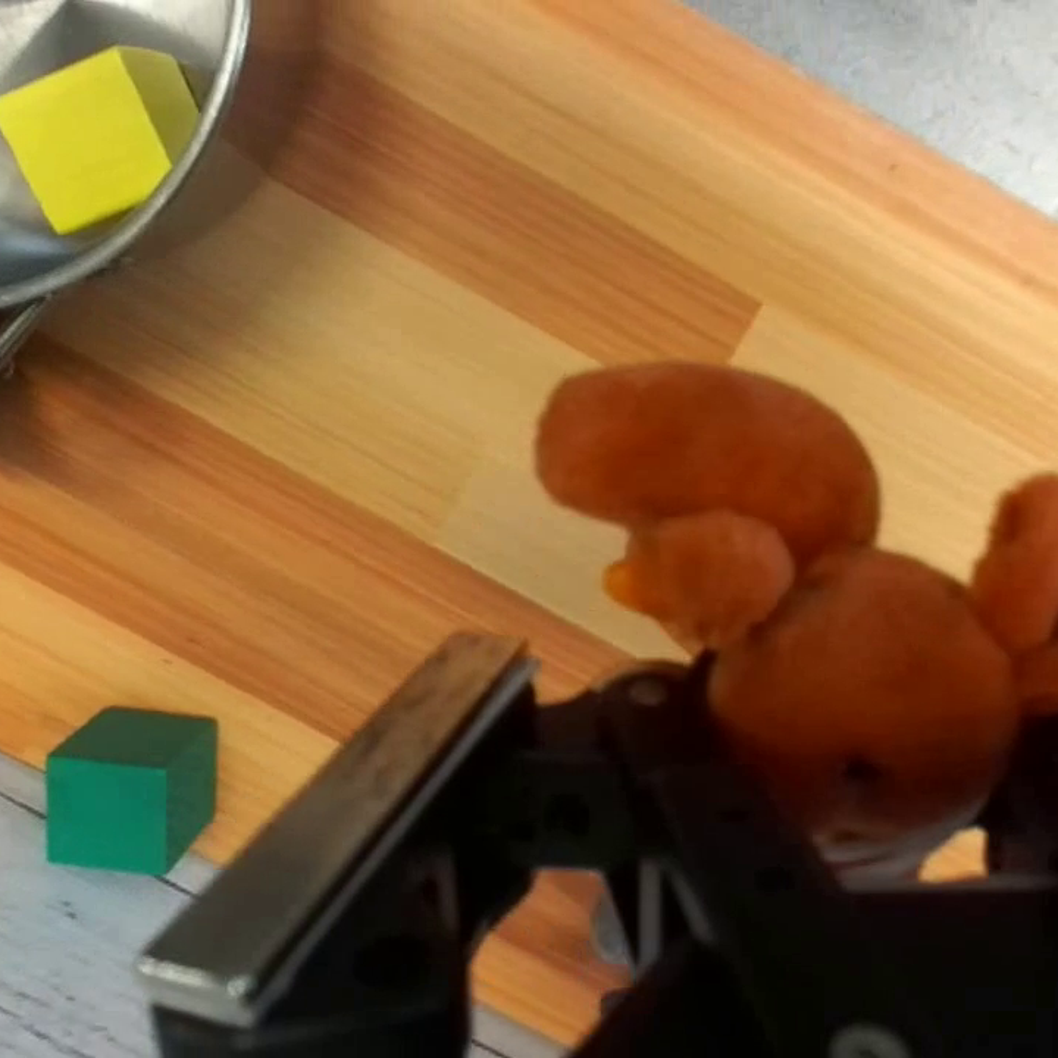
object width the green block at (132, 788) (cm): 4.2
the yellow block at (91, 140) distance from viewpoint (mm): 229
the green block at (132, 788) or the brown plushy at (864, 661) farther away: green block
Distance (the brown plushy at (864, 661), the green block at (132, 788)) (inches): 8.5
